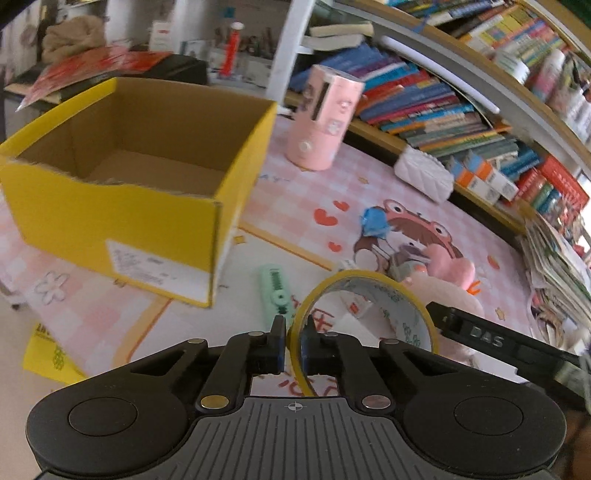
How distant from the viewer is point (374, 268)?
0.321m

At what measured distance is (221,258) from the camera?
0.213 m

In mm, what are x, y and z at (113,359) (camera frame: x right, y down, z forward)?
(-143, 81, 169)

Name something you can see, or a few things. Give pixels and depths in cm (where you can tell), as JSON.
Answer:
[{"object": "open yellow box", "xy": [122, 184]}, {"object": "mint corrector", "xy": [276, 286], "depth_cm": 24.5}, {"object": "tape roll", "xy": [364, 314], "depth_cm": 26.8}, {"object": "pink desk mat", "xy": [303, 192], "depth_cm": 38.1}]

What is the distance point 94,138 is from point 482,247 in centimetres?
68.2

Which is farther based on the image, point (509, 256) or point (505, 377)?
point (509, 256)

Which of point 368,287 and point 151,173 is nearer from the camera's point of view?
point 368,287

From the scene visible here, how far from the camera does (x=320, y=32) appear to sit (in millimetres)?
461

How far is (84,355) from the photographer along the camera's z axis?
16.0 cm

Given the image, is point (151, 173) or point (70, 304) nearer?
point (70, 304)

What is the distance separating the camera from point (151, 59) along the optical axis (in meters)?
0.518

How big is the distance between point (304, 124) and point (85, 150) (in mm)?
316

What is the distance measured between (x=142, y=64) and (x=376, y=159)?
0.635 meters

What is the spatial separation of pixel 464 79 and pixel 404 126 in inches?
8.63

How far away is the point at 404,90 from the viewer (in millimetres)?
511

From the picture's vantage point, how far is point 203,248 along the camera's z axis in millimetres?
170

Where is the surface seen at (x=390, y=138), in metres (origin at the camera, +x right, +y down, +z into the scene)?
(0.217, -0.271, 0.574)

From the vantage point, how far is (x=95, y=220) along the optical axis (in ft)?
0.530
